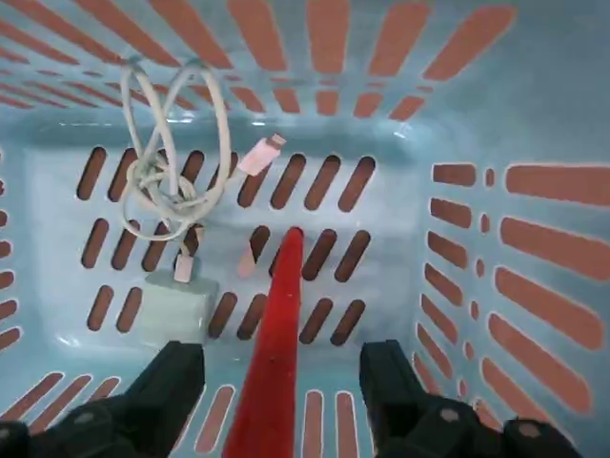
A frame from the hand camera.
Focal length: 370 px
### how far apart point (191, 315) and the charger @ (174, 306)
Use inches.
0.5 inches

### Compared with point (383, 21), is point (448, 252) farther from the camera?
yes

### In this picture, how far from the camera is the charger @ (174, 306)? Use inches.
9.1 inches

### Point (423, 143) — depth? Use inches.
8.6 inches

